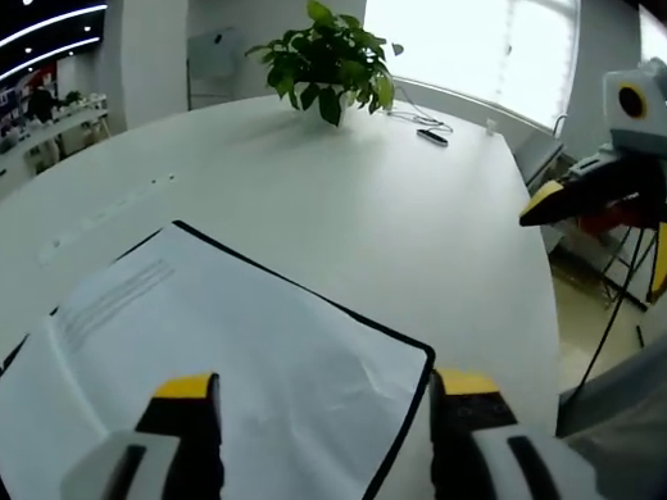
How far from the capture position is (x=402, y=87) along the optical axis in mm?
1886

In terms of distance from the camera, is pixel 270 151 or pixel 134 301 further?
pixel 270 151

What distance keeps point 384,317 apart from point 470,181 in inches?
17.13

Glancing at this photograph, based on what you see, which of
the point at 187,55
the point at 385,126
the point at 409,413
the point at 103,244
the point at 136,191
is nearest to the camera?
the point at 409,413

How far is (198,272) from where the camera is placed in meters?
0.228

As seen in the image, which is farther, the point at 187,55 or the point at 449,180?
the point at 187,55

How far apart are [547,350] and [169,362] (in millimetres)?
341

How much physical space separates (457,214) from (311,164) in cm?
26.4

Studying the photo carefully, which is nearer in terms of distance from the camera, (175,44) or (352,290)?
(352,290)

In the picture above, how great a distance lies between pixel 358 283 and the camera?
25.1 centimetres

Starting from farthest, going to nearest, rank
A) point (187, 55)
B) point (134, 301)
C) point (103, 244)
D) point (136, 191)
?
point (187, 55) → point (136, 191) → point (103, 244) → point (134, 301)

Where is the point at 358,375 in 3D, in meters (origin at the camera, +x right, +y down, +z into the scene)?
(0.017, 0.084, 0.167)

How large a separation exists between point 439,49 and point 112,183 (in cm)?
231.7

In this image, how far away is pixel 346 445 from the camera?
0.424 ft

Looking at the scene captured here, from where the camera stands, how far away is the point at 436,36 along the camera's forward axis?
1543 mm

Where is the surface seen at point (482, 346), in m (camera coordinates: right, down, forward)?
(0.135, 0.086, 0.204)

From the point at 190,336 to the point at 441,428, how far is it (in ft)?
0.586

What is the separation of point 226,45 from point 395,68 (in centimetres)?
188.1

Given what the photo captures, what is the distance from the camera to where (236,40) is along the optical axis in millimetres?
2137

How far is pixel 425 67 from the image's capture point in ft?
5.734

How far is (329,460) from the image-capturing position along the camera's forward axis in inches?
4.75

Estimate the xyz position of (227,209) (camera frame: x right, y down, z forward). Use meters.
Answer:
(-0.136, -0.052, 0.326)

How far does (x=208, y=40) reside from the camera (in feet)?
7.184
